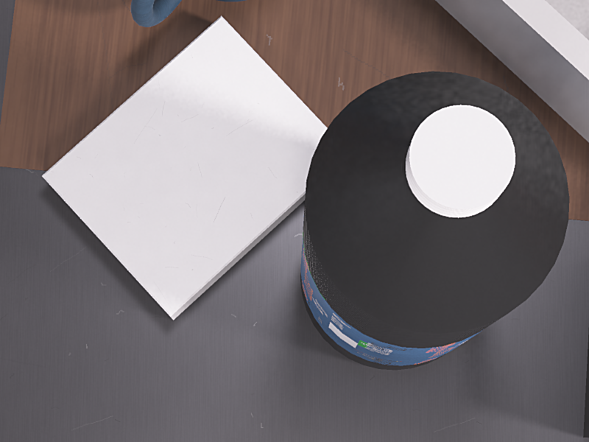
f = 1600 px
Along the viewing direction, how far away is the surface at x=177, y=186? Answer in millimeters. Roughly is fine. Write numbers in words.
Seven hundred forty-seven millimetres.
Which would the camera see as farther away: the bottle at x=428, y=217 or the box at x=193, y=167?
The box.
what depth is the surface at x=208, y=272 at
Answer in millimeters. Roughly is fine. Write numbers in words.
Seven hundred forty-one millimetres.
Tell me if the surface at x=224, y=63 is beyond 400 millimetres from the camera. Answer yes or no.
Yes.
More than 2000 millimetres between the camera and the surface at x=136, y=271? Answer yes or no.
No.
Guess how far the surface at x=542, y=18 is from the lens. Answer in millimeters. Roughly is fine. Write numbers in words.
Seven hundred two millimetres.
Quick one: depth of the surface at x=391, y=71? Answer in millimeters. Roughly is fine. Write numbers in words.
Seven hundred seventy-six millimetres.
